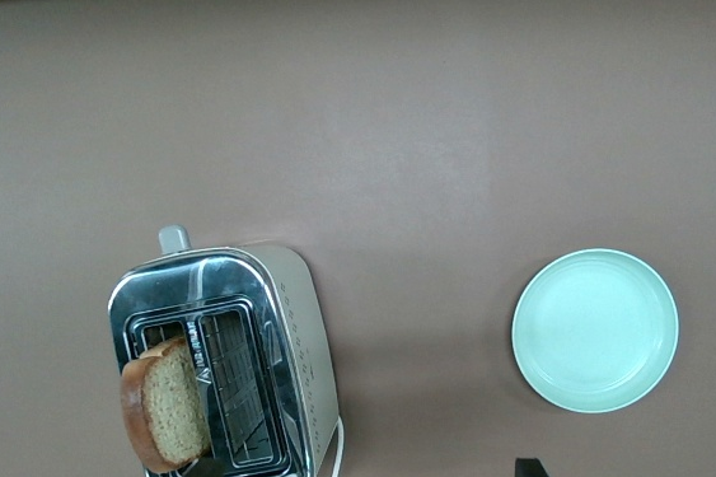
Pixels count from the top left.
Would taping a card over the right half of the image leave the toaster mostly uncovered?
Yes
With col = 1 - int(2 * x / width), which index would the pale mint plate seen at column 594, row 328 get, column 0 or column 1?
Column 0
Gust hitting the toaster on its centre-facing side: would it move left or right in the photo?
Left
